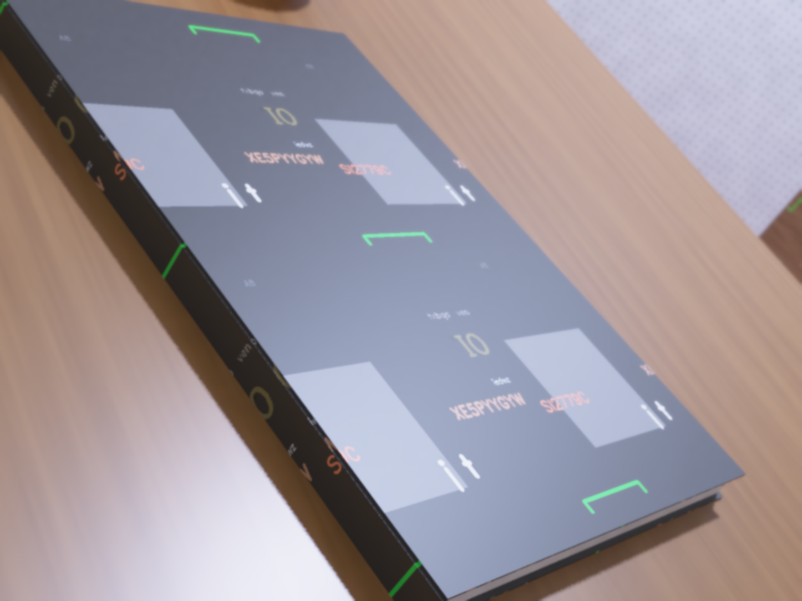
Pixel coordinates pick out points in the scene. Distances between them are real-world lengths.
Distance, the spot at pixel (174, 24) to the spot at pixel (193, 568)? 0.227 m
Distance, the spot at pixel (177, 445) to the spot at pixel (327, 547)? 0.043 m
Distance, the spot at pixel (463, 239) to the spot at pixel (158, 257)? 0.124 m
Need to know the nearer one: the spot at pixel (327, 547) or the spot at pixel (335, 240). The spot at pixel (327, 547)
I want to know how far the spot at pixel (158, 257) is from the camera. 0.338 m
